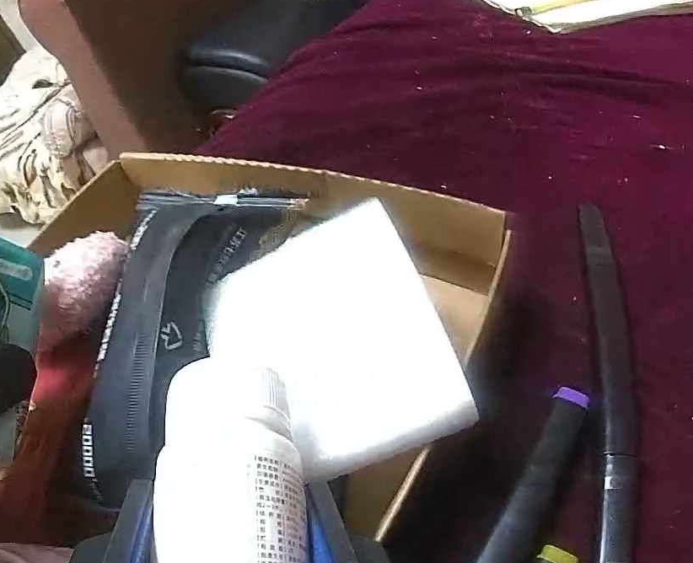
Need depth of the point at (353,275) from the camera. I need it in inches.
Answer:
Depth: 6.0in.
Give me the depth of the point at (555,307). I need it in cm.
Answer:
18.7cm from the camera.
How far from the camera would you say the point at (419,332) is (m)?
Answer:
The camera is 0.135m from the point at (419,332).
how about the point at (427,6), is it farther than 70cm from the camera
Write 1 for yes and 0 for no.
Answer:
0
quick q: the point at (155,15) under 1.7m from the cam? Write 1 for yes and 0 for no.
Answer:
1
